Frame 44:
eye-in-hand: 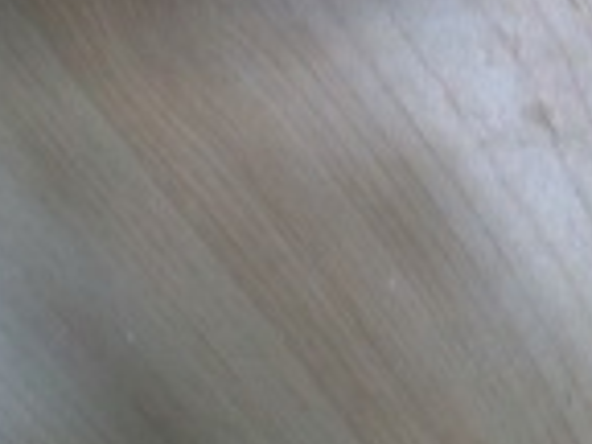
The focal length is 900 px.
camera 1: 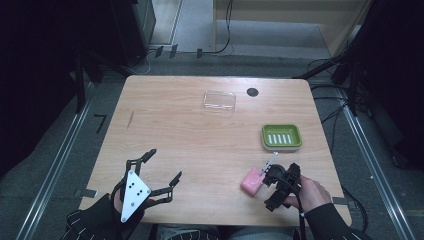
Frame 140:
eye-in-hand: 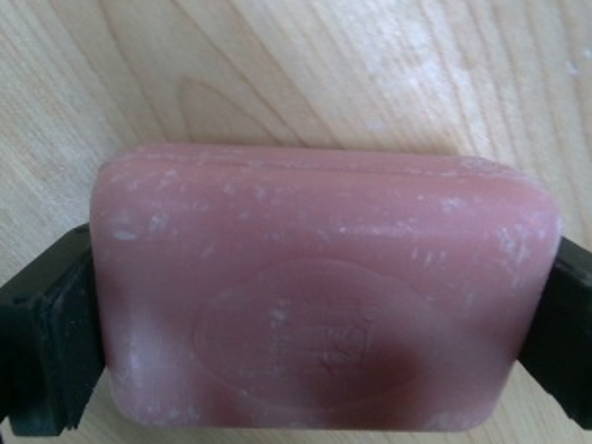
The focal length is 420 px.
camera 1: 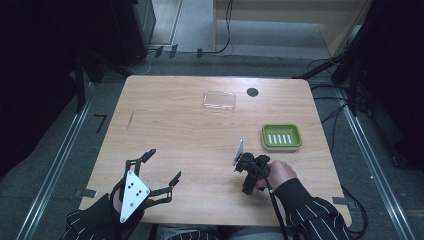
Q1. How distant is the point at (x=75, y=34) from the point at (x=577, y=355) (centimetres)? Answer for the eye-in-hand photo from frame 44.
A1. The distance is about 9.2 cm.

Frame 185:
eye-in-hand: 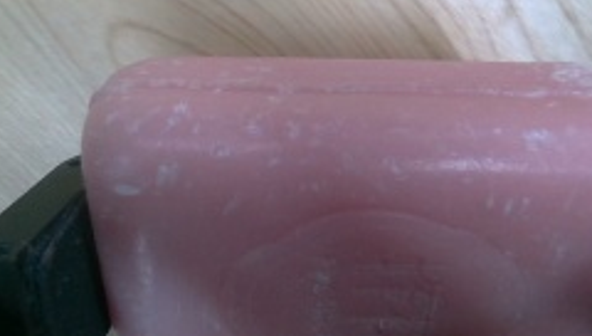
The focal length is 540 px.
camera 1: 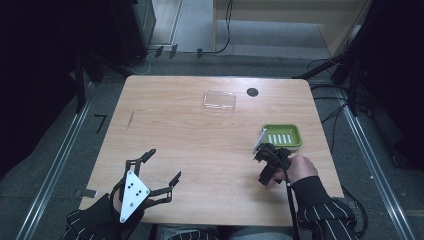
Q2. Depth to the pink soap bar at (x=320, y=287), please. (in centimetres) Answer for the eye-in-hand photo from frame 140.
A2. It's roughly 6.5 cm from the lens.

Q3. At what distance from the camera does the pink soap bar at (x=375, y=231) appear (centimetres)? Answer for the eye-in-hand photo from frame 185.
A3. The camera is 6.5 cm from the pink soap bar at (x=375, y=231).

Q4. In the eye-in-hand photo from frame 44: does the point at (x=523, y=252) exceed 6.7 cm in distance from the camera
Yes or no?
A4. yes

